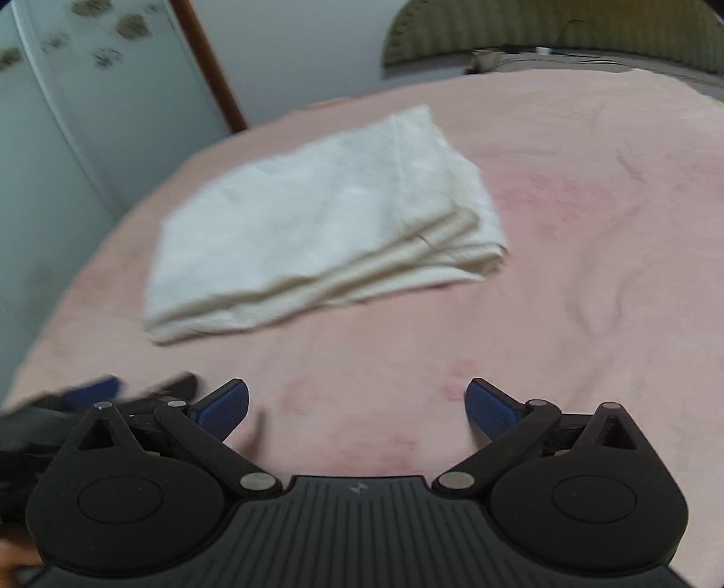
Would you say the spot at (x=378, y=566) or the spot at (x=95, y=172) is farther from the camera?
The spot at (x=95, y=172)
How far apart are the spot at (x=487, y=47) and the spot at (x=274, y=547) in real space, point to point (cm)?
About 162.2 centimetres
Which is closer: the spot at (x=252, y=29), the spot at (x=113, y=112)?
The spot at (x=113, y=112)
Need the closer of the spot at (x=274, y=547) and the spot at (x=487, y=47) to the camera.
The spot at (x=274, y=547)
Camera-to-spot at (x=484, y=318) range (cm)?
About 14.1 centimetres
How far off is the spot at (x=484, y=318) from the spot at (x=113, y=112) (cm)?
About 132.2 centimetres
Not the pixel distance, the real one: how far is the spot at (x=378, y=566) from the spot at (x=95, y=172) (cm)?
About 120.0 centimetres
